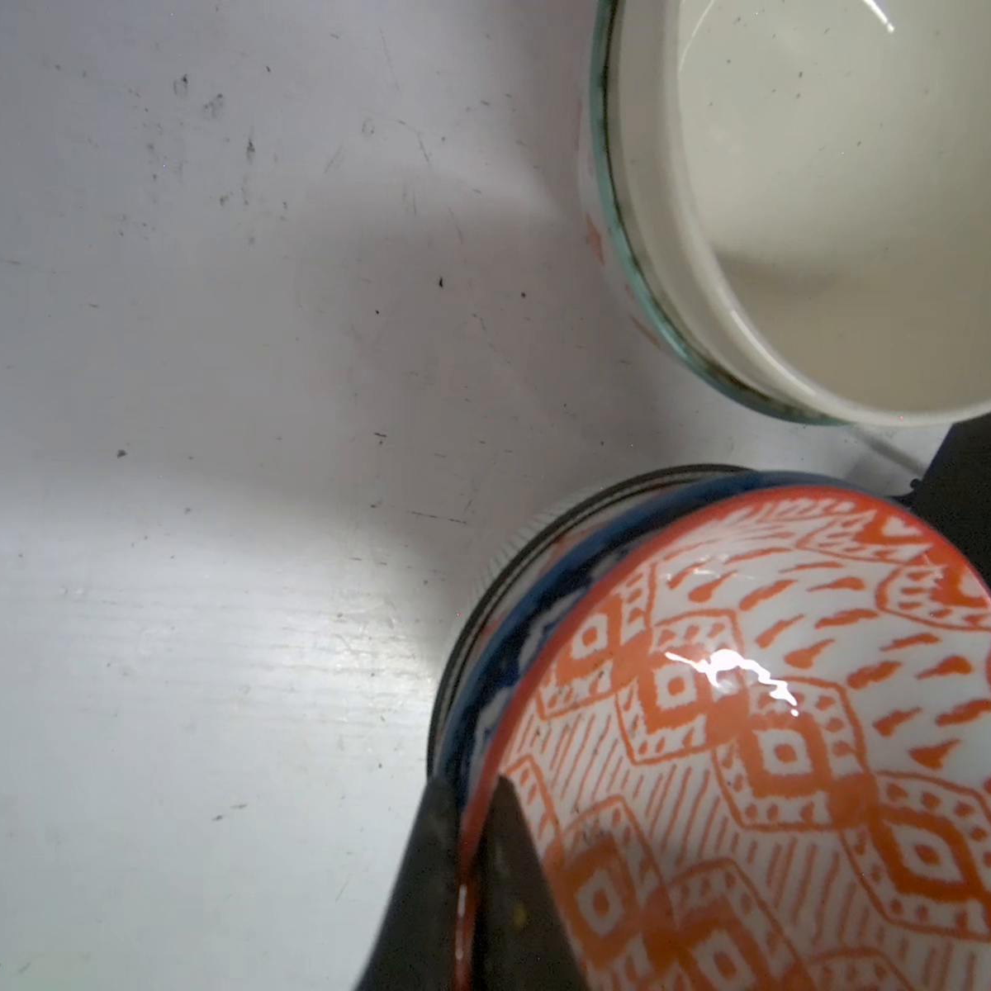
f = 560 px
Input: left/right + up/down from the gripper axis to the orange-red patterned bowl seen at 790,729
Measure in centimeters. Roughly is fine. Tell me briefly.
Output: It's 8 centimeters right and 2 centimeters down.
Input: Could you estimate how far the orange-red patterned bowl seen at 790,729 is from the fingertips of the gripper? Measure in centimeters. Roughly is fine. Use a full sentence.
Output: From the fingertips, the distance to the orange-red patterned bowl seen at 790,729 comes to 9 centimeters.
